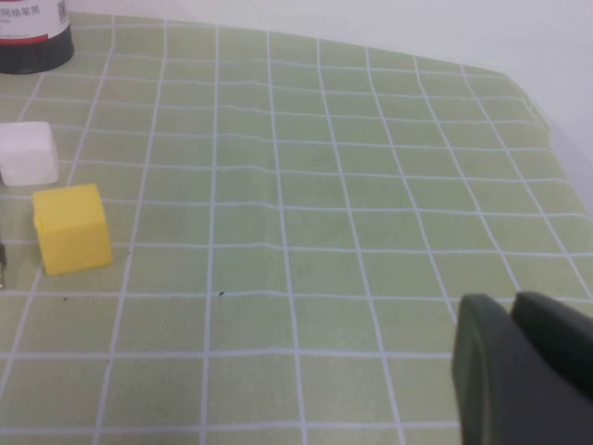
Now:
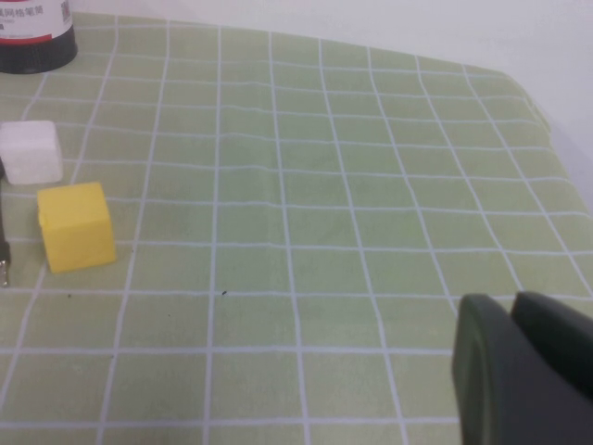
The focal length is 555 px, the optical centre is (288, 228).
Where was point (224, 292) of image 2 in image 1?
[221, 293]
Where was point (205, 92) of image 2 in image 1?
[202, 92]
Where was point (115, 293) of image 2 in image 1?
[111, 296]
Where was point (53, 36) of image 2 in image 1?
[49, 36]
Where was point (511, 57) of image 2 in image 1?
[510, 56]
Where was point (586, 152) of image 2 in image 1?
[585, 152]
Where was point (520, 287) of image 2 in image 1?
[519, 289]
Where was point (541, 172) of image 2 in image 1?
[540, 173]
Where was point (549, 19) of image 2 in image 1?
[548, 18]
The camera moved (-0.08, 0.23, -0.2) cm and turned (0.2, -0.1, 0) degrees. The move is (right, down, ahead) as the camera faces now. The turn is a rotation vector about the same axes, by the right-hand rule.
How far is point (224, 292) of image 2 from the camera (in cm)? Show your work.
Same point in image 1: (221, 293)
Lens distortion: small
Without the rotation = (221, 293) rotated by (-0.2, 0.1, 0) degrees = (222, 295)
Parallax in y = 295 - 292 = 3 px, too small to triangulate
Depth by eye ≈ 33.0 cm
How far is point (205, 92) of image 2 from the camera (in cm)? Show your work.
Same point in image 1: (202, 92)
Lens distortion: small
Without the rotation = (202, 92) rotated by (-0.2, 0.1, 0) degrees = (203, 94)
Parallax in x = 203 - 205 = -2 px, too small to triangulate
Depth by eye ≈ 49.7 cm
